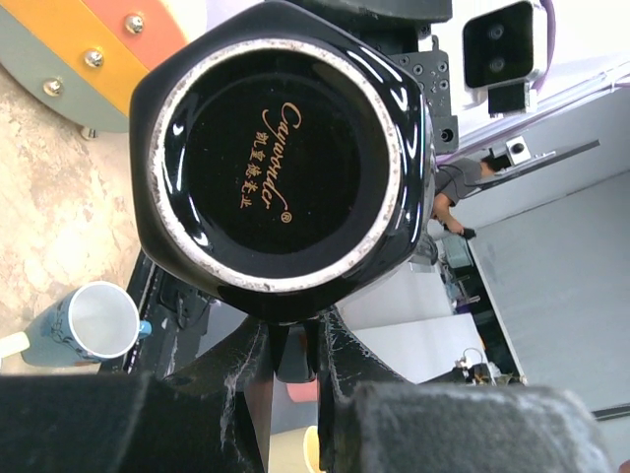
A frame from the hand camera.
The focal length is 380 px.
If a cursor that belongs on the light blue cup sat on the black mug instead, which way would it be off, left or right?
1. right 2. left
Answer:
1. right
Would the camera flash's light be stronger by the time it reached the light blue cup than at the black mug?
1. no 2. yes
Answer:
1. no
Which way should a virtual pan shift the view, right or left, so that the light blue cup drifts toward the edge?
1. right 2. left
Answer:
1. right
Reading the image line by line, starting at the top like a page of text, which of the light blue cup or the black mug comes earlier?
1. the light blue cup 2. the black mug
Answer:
2. the black mug
